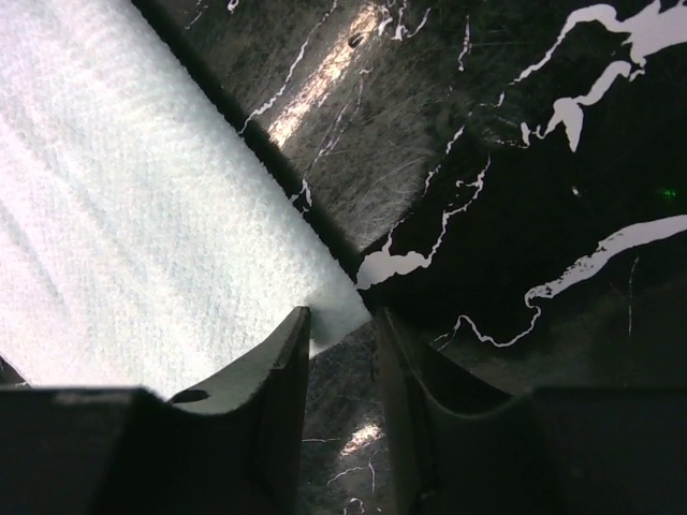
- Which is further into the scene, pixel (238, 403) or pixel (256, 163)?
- Pixel (256, 163).
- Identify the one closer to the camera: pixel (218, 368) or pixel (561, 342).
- Pixel (561, 342).
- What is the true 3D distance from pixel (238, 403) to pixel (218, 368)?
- 13.3 centimeters.
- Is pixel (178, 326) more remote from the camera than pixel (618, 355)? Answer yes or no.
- Yes.
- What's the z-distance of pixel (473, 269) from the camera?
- 13.3 centimeters.
